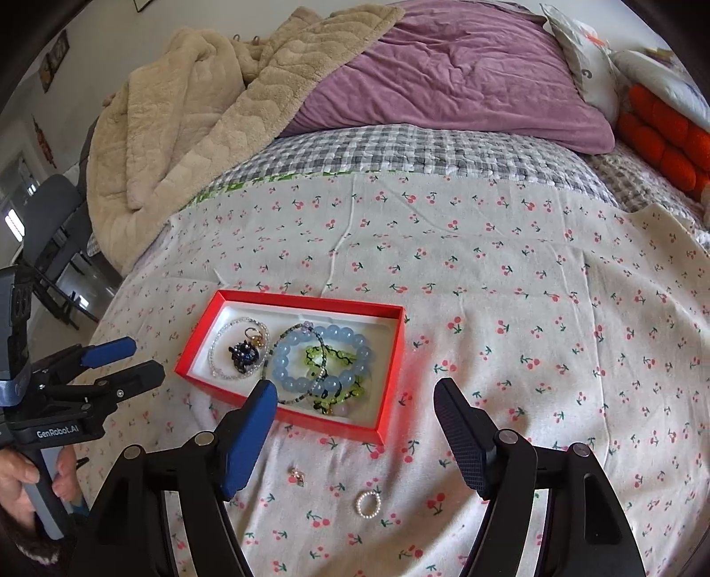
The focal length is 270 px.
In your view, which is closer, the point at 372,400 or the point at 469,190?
the point at 372,400

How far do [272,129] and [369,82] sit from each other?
23.2cm

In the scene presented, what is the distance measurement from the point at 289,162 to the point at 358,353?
0.368m

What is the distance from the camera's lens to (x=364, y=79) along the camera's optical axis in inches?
16.76

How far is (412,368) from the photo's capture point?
221 millimetres

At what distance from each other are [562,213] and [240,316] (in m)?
0.394

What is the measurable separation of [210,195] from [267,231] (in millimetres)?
191

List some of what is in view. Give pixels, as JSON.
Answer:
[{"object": "blue bead bracelet", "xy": [289, 355]}, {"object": "pearl ring", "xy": [368, 504]}]

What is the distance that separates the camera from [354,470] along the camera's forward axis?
0.592ft

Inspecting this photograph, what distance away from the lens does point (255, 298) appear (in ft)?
0.768

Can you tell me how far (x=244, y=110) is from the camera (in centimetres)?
48.0

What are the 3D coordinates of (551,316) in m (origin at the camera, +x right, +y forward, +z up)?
(0.184, 0.212, -0.004)

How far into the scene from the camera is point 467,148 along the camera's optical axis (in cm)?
35.2

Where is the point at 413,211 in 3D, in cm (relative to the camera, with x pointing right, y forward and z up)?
(7.1, 32.3, 12.7)

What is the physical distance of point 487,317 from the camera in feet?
0.747

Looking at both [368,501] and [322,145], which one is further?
[322,145]

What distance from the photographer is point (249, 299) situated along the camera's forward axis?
23.8 cm

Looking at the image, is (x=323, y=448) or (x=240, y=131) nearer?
(x=323, y=448)
